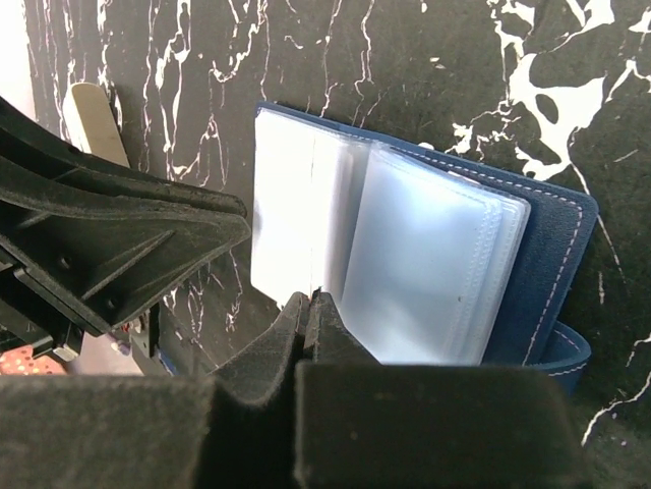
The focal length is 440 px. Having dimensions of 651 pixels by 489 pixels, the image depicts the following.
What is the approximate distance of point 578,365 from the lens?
12.2 cm

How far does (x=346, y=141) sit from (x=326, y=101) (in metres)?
0.028

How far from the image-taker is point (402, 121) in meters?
0.166

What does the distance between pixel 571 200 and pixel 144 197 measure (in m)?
0.175

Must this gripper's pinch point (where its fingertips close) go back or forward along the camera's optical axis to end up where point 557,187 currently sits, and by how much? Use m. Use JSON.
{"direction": "back", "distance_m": 0.021}

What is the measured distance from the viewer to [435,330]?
0.522 feet

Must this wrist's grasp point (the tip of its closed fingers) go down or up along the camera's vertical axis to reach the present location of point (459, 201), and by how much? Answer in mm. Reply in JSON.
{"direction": "up", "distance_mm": 33}

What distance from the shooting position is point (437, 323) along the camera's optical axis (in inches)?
6.21

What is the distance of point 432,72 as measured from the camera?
0.152m

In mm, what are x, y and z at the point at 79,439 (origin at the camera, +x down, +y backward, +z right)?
(13, -30, -17)

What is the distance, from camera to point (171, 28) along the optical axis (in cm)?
27.5

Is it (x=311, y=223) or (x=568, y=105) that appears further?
(x=311, y=223)

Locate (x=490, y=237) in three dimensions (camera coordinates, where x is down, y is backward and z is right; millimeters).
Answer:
(-2, -137, 52)

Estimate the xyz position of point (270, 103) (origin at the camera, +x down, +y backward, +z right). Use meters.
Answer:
(-0.069, -0.218, -0.027)

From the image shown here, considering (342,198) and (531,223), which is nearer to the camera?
(531,223)

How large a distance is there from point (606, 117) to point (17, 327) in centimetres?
22.3

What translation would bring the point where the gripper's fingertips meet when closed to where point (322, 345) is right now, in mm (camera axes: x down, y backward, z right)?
(2, 56, 5)

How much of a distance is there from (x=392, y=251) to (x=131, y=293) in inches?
4.90

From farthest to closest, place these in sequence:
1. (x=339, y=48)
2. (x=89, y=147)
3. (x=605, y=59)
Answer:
1. (x=89, y=147)
2. (x=339, y=48)
3. (x=605, y=59)

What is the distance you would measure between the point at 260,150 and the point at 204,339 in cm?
18.0

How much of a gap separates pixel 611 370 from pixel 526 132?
3.00 inches

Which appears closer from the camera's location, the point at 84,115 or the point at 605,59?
the point at 605,59

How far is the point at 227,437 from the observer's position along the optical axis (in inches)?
1.68

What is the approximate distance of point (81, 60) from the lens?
0.405 metres

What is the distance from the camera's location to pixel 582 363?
0.123 m

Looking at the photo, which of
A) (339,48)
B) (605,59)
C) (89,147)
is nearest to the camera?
(605,59)

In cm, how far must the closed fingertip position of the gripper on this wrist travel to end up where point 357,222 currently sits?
4.6
